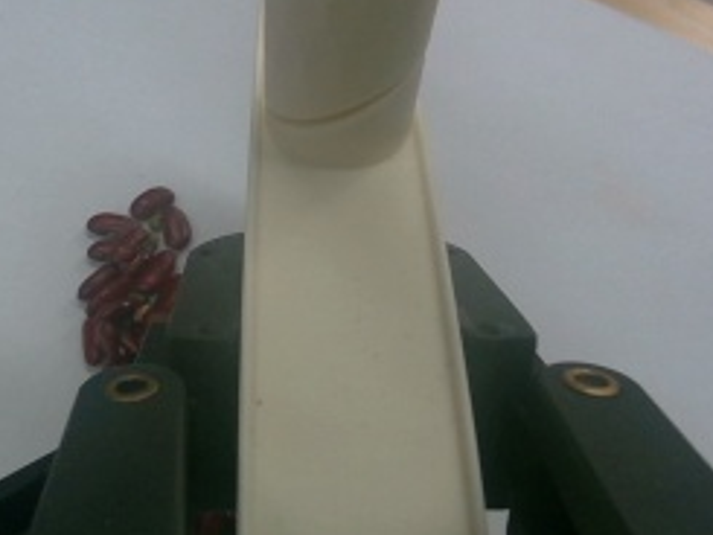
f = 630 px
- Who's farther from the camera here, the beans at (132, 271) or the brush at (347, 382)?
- the beans
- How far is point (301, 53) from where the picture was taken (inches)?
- around 3.3 inches
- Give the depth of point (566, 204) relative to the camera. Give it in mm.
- around 241 millimeters
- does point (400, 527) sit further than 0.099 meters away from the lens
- nope
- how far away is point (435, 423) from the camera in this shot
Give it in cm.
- around 7.2 centimeters
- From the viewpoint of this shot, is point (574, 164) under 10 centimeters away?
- nope
